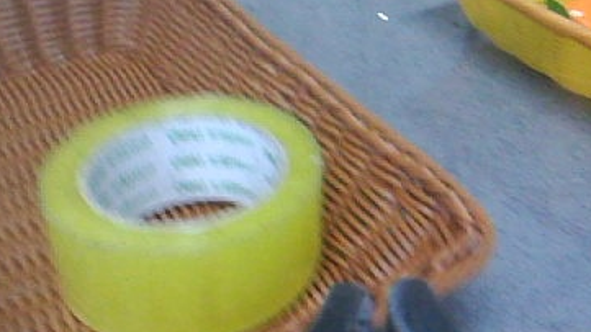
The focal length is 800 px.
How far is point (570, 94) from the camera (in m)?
0.524
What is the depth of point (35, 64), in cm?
47.3
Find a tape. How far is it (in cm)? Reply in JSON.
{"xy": [202, 280], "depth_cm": 28.8}
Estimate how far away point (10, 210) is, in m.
0.373
